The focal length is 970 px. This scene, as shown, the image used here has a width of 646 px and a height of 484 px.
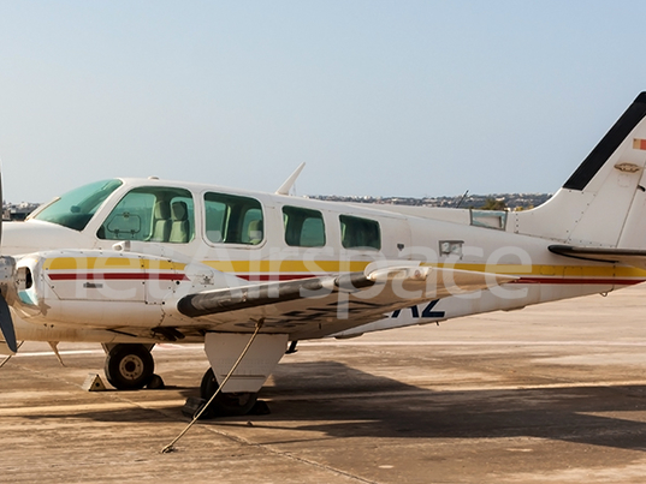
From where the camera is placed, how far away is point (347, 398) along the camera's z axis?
506 inches

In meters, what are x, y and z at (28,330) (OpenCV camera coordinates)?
(-3.46, 1.04, 11.29)

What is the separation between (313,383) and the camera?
14.2 m

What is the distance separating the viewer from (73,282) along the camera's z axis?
32.7ft

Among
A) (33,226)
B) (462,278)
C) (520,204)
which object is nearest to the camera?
(462,278)

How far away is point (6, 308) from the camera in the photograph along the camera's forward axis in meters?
10.1

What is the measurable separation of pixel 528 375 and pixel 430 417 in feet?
13.4

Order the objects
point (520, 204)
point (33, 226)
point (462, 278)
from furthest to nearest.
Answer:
point (520, 204) > point (33, 226) > point (462, 278)

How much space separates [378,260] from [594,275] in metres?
3.21

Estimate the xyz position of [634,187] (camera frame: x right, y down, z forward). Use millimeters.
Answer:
(4498, -777, 14304)

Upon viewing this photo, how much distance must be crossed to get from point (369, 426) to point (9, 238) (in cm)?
453

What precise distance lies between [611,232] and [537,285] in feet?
5.65

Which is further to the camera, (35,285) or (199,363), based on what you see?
(199,363)

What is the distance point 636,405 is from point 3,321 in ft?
25.4

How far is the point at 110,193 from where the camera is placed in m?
11.2

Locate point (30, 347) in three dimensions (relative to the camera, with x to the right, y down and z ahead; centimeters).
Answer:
(-571, 206, 1874)

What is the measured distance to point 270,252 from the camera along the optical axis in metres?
11.7

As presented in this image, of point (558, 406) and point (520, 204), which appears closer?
point (558, 406)

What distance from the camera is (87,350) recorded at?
18215 mm

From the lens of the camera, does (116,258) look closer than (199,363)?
Yes

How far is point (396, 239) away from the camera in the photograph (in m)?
12.6

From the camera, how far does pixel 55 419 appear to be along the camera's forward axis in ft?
36.0

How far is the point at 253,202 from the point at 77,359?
21.4 feet
